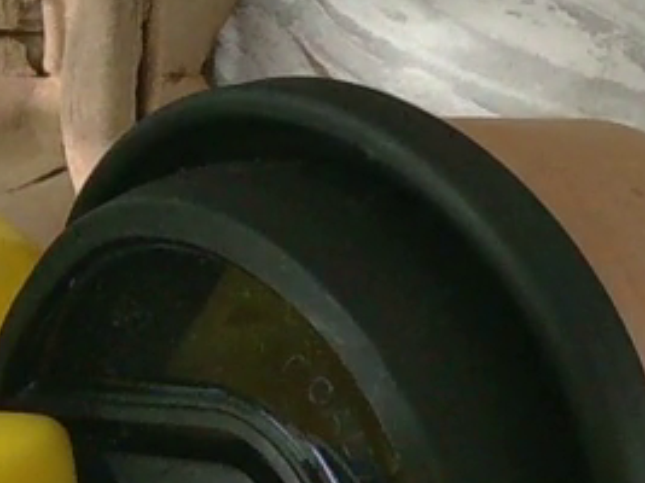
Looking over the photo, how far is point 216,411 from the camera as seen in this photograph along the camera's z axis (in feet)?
0.324

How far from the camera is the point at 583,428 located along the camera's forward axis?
8.5 centimetres

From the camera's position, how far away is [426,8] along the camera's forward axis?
0.196m

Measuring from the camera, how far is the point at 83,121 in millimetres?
184

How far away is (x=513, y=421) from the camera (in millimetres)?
85

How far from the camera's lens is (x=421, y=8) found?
0.196 m

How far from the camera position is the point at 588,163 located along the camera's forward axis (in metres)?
0.128

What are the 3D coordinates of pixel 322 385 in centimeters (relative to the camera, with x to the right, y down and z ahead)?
(0.0, 1.4, 9.1)

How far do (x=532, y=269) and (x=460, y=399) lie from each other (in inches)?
0.54

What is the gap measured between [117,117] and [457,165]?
0.339ft

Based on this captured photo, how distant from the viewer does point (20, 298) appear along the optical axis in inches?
4.57

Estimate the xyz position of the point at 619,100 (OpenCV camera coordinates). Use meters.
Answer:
(0.056, -0.027, 0.171)

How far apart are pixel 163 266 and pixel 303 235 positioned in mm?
20

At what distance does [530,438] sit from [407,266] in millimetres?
20

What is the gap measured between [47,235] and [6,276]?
8.9 centimetres

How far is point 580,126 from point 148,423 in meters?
0.088

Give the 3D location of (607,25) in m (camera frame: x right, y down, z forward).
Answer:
(0.053, -0.040, 0.169)

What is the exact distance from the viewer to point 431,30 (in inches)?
7.71
